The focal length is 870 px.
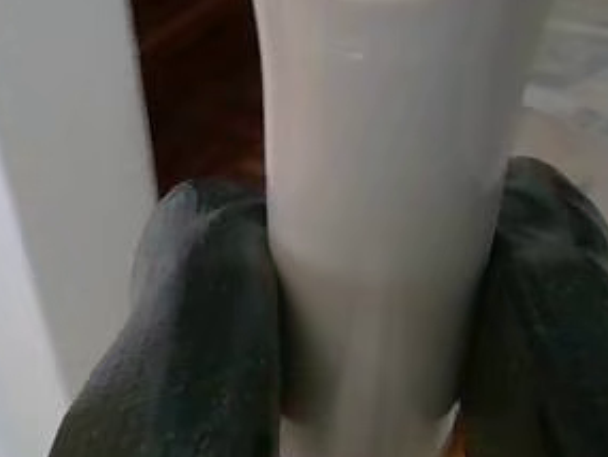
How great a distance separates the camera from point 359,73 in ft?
0.203

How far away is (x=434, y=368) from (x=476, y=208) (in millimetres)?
18

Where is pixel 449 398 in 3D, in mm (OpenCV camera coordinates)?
(14, 16, 87)

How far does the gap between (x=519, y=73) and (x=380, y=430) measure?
4.0 cm

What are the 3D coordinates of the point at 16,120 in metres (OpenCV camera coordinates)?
(-0.196, -0.074, 0.592)

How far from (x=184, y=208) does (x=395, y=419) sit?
2.9cm

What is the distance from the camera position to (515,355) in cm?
6.9

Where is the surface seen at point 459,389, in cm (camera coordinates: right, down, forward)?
(1.5, 1.6, 8.7)

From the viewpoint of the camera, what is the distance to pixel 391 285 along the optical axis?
75 millimetres

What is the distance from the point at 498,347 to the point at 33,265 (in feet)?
2.139

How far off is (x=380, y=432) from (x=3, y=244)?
2.099 ft

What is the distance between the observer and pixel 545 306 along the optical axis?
0.069 m

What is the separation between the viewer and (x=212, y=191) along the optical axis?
0.283ft

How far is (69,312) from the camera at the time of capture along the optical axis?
0.736 meters

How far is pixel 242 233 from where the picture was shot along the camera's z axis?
77 millimetres

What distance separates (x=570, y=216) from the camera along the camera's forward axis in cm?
8.4

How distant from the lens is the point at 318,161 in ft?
0.224
